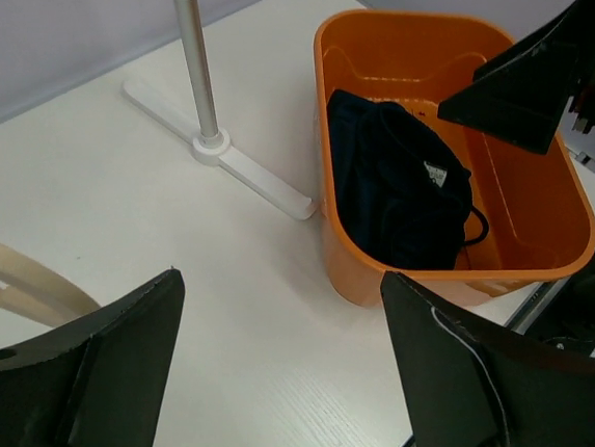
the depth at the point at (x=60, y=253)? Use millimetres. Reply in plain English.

Somewhere near 512 millimetres.

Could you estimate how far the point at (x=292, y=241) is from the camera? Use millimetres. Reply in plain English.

The camera is 552 millimetres from the point at (x=292, y=241).

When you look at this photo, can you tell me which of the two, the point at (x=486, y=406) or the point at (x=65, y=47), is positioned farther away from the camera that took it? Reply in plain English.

The point at (x=65, y=47) is further away.

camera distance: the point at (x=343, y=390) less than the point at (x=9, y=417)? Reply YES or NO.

NO

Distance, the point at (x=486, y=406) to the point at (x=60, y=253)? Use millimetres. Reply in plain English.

Straight line: 555 millimetres.

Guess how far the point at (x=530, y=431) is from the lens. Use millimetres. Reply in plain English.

Roughly 62 millimetres from the viewpoint.

